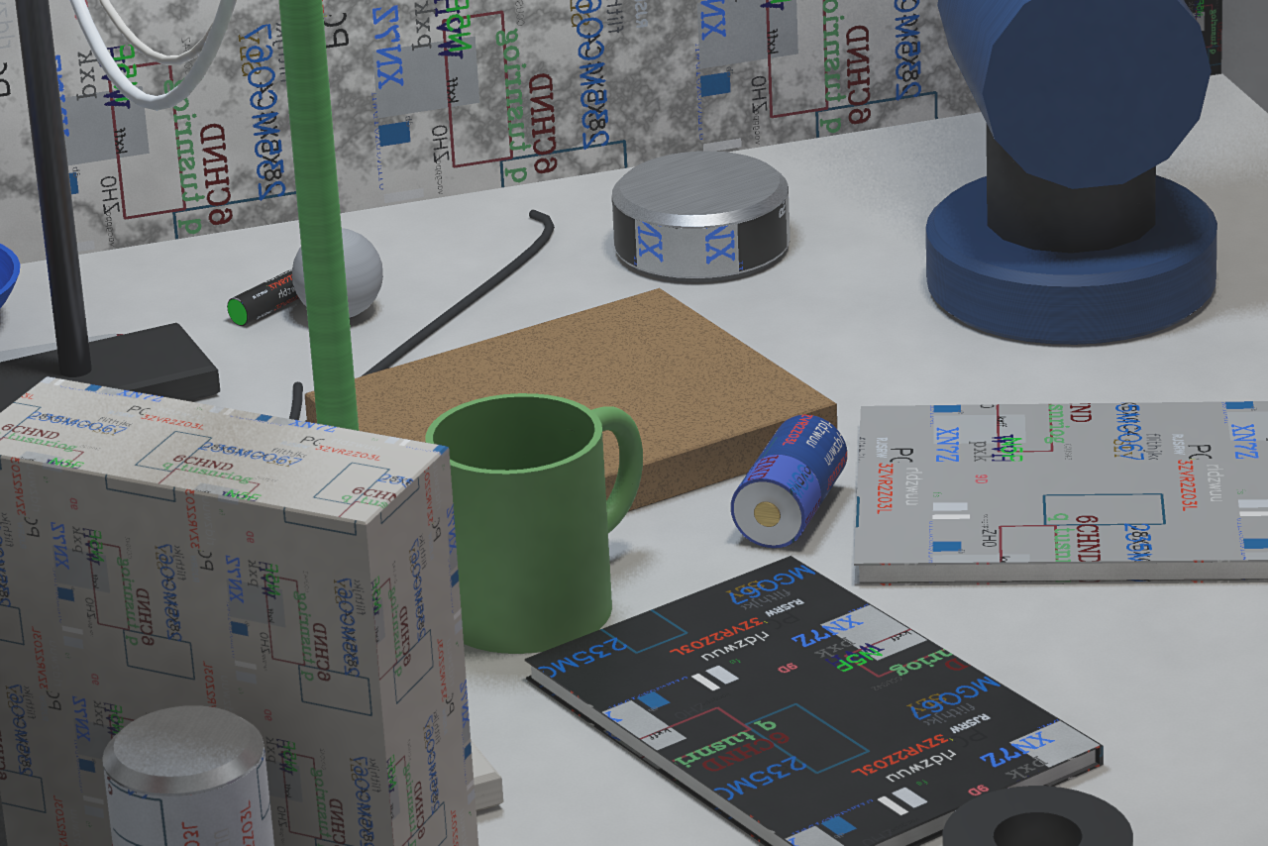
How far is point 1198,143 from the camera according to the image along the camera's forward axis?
212.5 cm

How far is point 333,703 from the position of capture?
55.78 inches

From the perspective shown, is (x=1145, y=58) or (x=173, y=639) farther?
(x=1145, y=58)

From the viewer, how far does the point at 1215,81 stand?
219.6 centimetres

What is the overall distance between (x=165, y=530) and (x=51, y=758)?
11.8cm

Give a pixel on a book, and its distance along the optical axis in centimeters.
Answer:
(808, 711), 162.5 centimeters

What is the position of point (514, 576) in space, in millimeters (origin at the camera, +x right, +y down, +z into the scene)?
(-48, 61, 1679)

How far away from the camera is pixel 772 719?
1.621 m

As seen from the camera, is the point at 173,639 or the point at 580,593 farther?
the point at 580,593

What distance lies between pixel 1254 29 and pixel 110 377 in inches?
95.32

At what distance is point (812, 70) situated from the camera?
2.285 meters

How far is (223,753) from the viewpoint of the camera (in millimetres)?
1376

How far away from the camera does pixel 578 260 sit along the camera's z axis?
6.672 feet

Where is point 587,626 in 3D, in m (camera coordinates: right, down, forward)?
(-0.019, 0.082, 1.702)

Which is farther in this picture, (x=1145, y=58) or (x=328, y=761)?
(x=1145, y=58)

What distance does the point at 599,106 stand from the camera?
7.408 feet

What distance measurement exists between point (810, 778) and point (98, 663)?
0.286m

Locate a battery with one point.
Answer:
(789, 481)

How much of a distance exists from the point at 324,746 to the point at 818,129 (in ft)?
3.076
